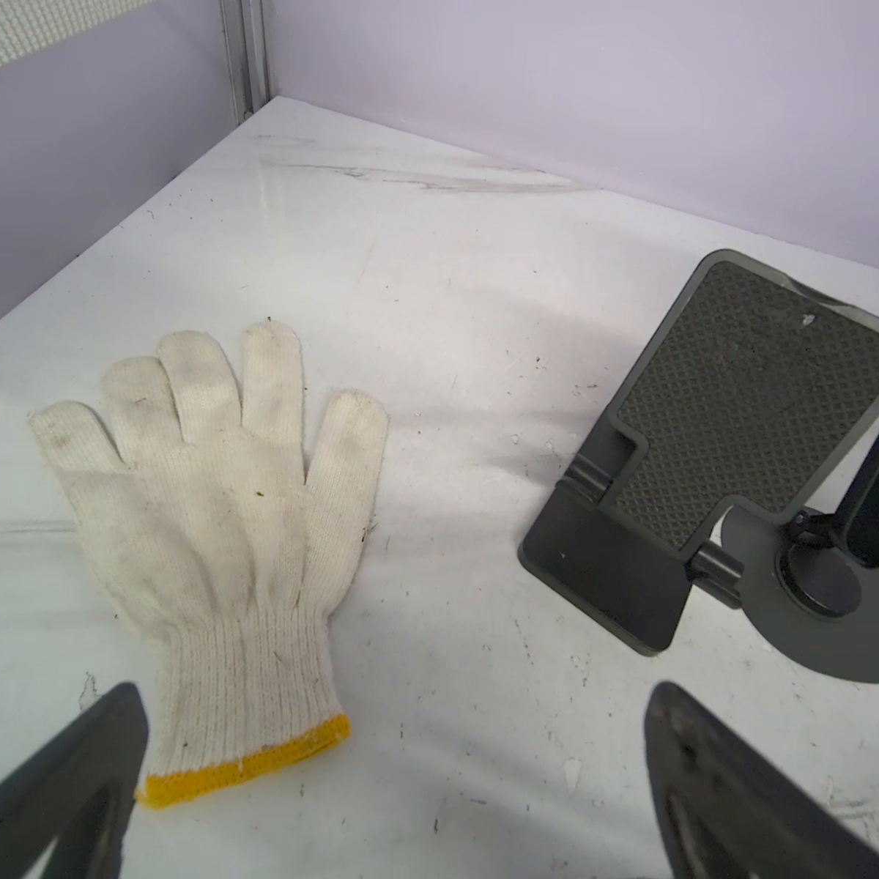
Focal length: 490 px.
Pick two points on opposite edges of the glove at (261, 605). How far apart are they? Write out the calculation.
Real span: about 21.0 cm
Endpoints: (182, 332), (306, 757)
Span in the image = sqrt((306 - 182)^2 + (757 - 332)^2) = 443 px
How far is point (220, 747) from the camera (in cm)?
16.6
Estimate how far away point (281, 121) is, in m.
0.44
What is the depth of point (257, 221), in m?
0.35
